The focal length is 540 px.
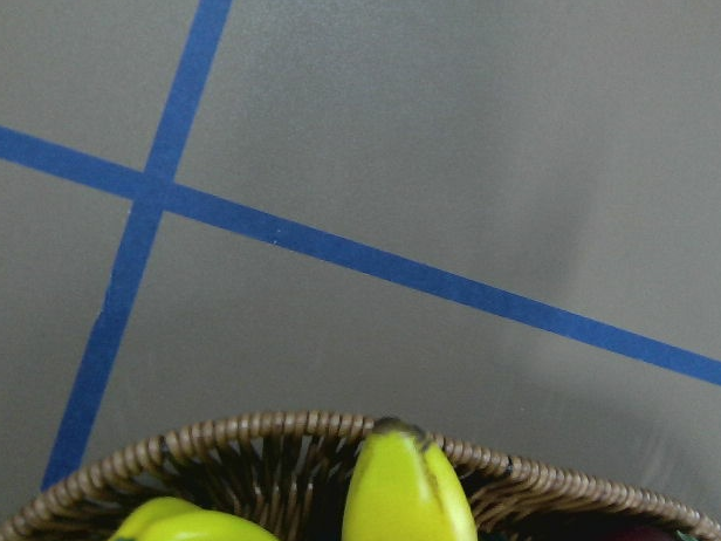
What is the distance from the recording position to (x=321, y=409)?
20.0 centimetres

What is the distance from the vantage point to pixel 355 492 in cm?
14.7

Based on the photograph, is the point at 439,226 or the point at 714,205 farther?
the point at 714,205

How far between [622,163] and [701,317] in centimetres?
7.6

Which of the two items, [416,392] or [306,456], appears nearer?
[306,456]

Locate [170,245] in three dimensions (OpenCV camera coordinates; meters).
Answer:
(-0.065, -0.009, 0.186)

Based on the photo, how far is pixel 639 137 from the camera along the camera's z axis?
0.713 feet

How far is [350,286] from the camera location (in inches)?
7.83

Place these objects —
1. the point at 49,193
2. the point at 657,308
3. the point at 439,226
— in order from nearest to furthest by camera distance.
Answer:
the point at 49,193
the point at 439,226
the point at 657,308

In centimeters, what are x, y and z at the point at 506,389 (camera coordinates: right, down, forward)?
(5.8, 4.7, 21.3)

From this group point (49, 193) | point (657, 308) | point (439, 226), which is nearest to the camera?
point (49, 193)

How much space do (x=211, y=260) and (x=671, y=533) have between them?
184 millimetres

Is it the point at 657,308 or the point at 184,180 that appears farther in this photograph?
the point at 657,308

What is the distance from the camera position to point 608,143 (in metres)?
0.215

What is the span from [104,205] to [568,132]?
0.568 ft

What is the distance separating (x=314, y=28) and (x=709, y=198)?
6.92 inches

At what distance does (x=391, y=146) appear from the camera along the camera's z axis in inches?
7.82

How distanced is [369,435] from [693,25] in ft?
0.686

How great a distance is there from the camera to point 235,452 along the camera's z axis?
6.74 inches

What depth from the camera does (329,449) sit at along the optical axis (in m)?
0.174

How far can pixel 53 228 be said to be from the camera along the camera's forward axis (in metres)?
0.179

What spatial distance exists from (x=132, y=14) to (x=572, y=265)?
0.184m

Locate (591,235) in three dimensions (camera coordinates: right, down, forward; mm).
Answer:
(93, -14, 216)
